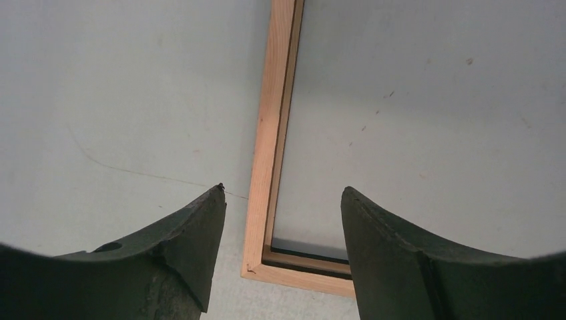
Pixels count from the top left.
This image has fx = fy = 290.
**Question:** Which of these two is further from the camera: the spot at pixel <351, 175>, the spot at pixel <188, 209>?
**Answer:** the spot at pixel <351, 175>

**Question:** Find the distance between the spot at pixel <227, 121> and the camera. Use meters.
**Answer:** approx. 0.225 meters

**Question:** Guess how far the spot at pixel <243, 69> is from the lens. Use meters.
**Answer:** approx. 0.218 meters

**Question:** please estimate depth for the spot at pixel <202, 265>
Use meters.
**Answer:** approx. 0.109 meters

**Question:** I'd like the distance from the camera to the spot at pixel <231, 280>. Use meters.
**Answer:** approx. 0.246 meters

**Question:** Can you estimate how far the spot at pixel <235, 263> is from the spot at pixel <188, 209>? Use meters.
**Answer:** approx. 0.149 meters

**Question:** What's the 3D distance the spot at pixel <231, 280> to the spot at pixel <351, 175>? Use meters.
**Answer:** approx. 0.135 meters

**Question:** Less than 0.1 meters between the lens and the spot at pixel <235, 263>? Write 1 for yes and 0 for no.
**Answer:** 0

